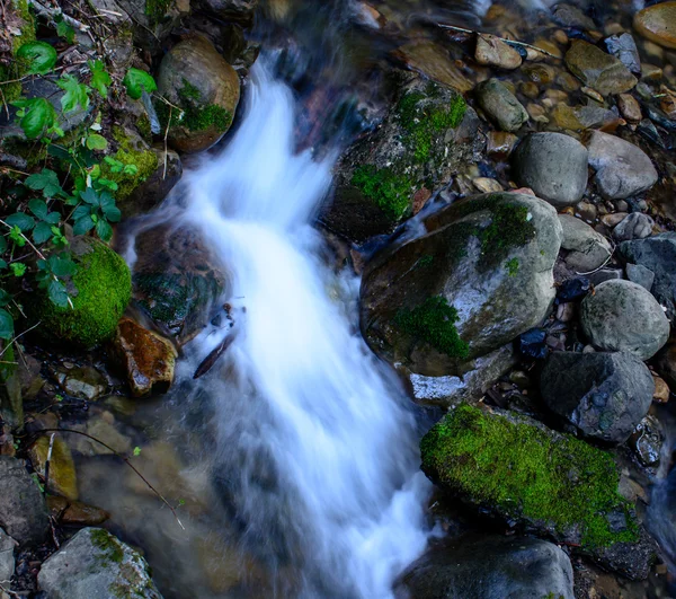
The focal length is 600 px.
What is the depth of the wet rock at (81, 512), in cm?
331.6
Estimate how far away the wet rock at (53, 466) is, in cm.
342.4
